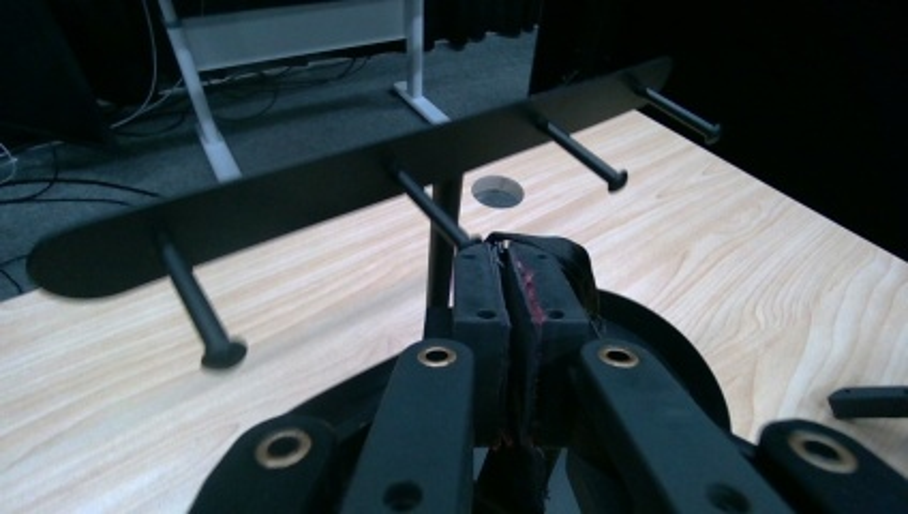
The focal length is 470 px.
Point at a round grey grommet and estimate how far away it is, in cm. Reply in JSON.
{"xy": [497, 191], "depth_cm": 44.1}
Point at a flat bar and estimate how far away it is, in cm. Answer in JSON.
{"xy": [322, 198], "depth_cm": 13.6}
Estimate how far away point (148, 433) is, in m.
0.27
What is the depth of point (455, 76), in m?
2.02
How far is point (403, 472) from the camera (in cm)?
5.0
